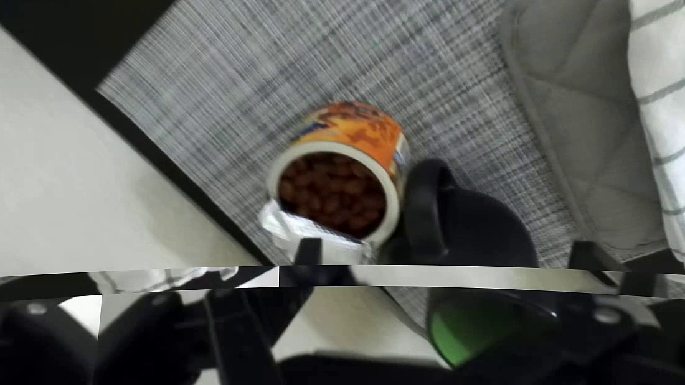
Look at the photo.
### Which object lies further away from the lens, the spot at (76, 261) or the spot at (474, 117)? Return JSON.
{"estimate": "spot at (76, 261)"}

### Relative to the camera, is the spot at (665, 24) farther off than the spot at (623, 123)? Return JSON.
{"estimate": false}

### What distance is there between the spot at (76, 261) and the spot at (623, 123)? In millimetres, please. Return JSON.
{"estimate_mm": 490}

